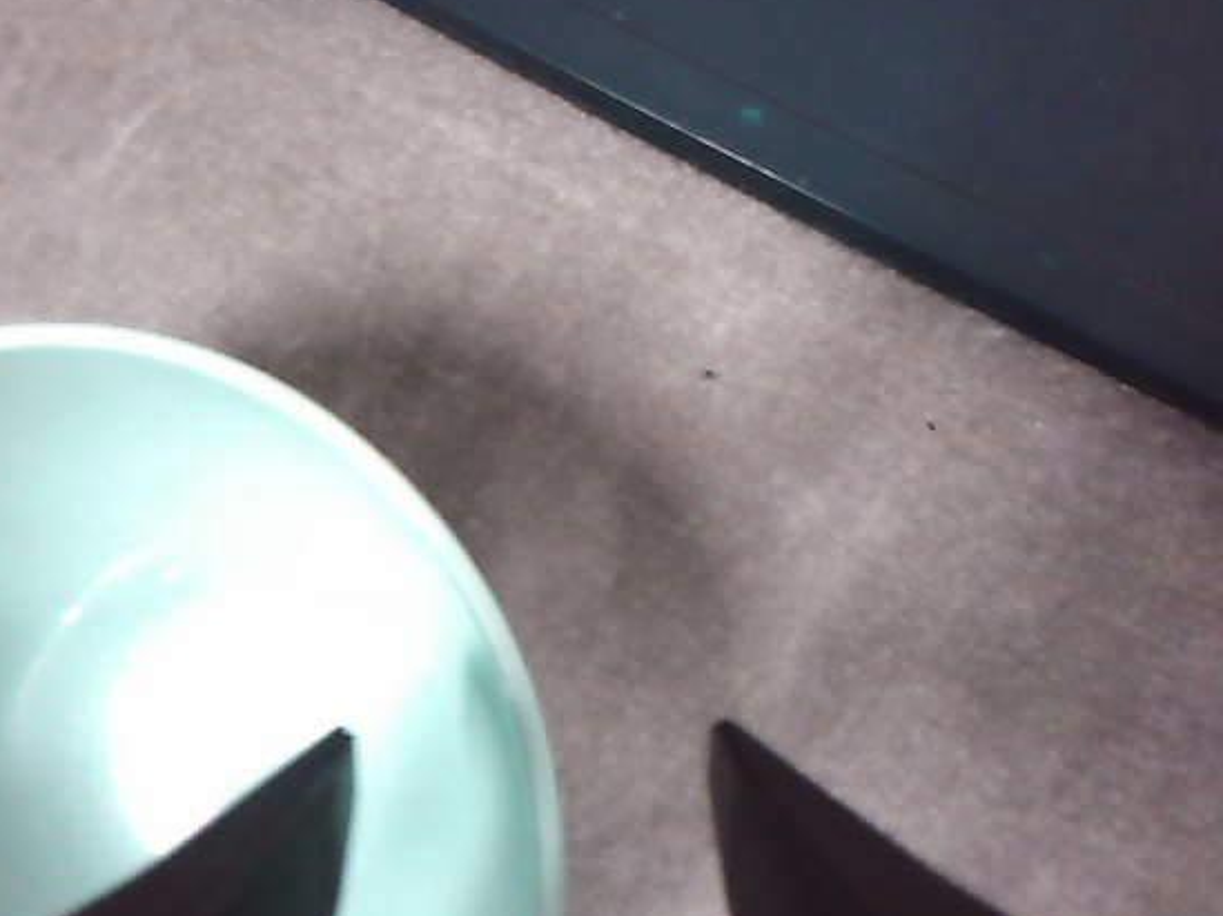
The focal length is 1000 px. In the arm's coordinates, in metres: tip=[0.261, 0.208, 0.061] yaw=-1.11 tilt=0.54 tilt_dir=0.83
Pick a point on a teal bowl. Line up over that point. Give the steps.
Teal bowl: pixel (112, 573)
Spot straight below the gripper: (535, 757)
Gap right in the image ≈ -0.074 m
Gap up in the image ≈ 0.024 m
Image right, in the arm's axes = (cos(yaw), sin(yaw)) = (cos(-1.11), sin(-1.11)) = (0.445, -0.896)
Image up, in the arm's axes = (-sin(yaw), cos(yaw)) = (0.896, 0.445)
Move = gap right · image right + gap up · image up = -0.074 · (0.445, -0.896) + 0.024 · (0.896, 0.445) = (-0.011, 0.077) m
Target = tip + move = (0.261, 0.208) + (-0.011, 0.077) = (0.250, 0.285) m
Length of the move = √((-0.011)² + 0.077²) = 0.078 m
Lined up before the move (within 0.02 m)? 0.078 ≥ 0.02, so no
